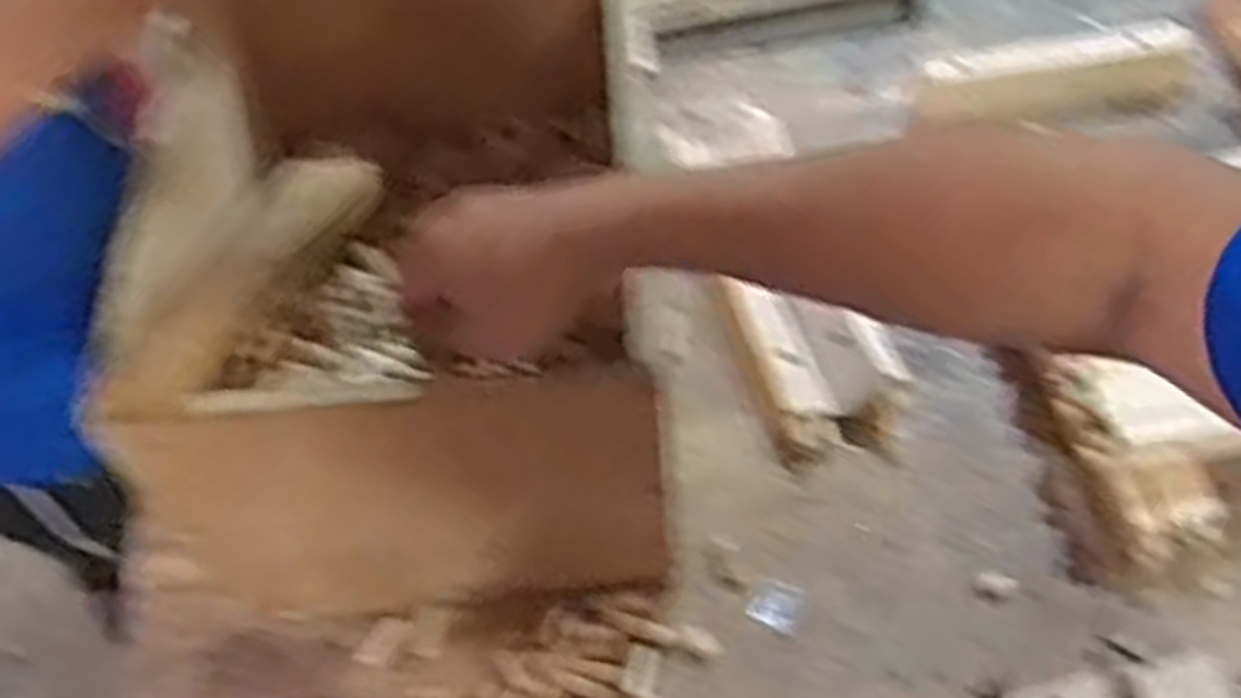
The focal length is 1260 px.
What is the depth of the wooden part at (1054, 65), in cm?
102.6
